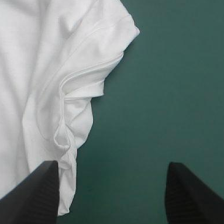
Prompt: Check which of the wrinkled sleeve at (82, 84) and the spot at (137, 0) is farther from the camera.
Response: The spot at (137, 0)

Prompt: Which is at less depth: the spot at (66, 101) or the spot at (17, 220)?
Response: The spot at (17, 220)

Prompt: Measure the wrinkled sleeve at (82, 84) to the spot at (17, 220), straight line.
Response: 23.9 cm

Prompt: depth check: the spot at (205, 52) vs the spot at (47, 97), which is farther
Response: The spot at (205, 52)

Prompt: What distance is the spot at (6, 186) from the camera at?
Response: 31.9 cm

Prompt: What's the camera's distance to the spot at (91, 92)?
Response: 31.1 cm

